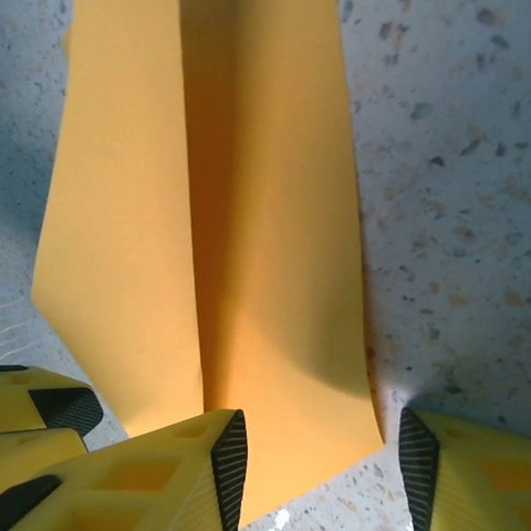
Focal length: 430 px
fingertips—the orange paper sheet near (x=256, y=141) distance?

6.2 centimeters

